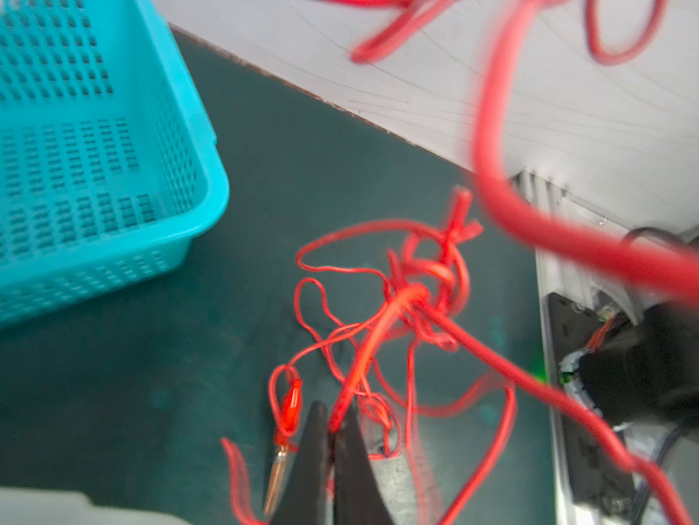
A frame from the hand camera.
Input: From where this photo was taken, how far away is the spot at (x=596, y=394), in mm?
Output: Roughly 307 millimeters
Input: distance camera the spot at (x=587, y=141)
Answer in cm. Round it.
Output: Roughly 44 centimeters
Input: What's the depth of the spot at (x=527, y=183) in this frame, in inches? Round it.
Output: Roughly 19 inches
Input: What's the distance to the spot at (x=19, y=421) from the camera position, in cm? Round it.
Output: Roughly 18 centimeters
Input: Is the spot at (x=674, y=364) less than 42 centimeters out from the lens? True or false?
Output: True
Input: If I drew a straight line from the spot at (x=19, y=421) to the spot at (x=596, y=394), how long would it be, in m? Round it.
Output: Roughly 0.47 meters
